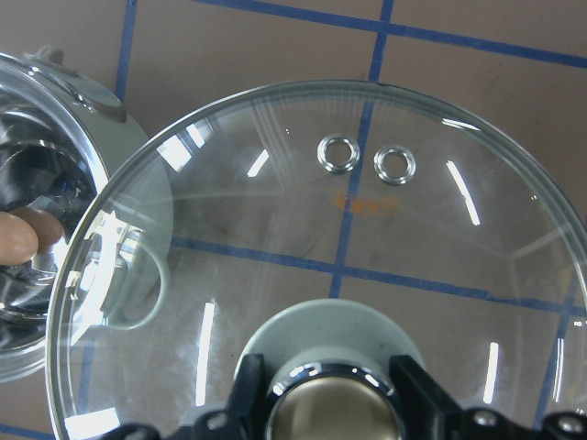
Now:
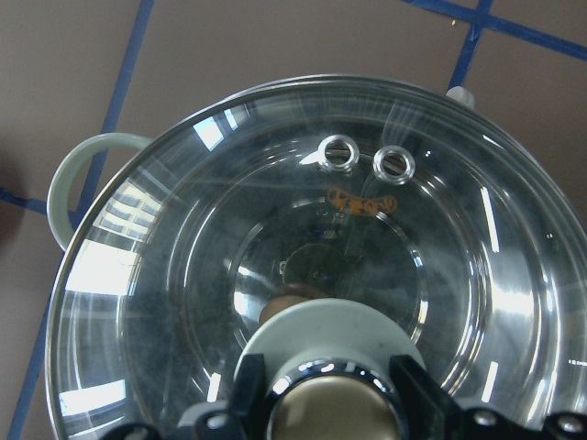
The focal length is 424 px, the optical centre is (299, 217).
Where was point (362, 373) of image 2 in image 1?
moved
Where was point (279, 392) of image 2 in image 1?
moved
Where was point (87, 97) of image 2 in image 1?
out of view
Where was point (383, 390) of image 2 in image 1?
moved
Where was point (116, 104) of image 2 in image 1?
out of view
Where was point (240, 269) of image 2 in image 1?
out of view
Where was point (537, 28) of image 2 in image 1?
out of view
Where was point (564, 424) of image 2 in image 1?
on the gripper
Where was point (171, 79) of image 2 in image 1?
out of view
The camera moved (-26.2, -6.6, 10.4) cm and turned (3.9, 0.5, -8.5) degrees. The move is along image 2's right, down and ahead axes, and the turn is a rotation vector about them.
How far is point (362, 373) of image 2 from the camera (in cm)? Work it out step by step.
Match in image 1: it moved, so can't triangulate
Depth by eye ≈ 12.7 cm
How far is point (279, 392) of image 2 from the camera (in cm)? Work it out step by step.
Match in image 1: it moved, so can't triangulate
Depth by eye ≈ 12.7 cm
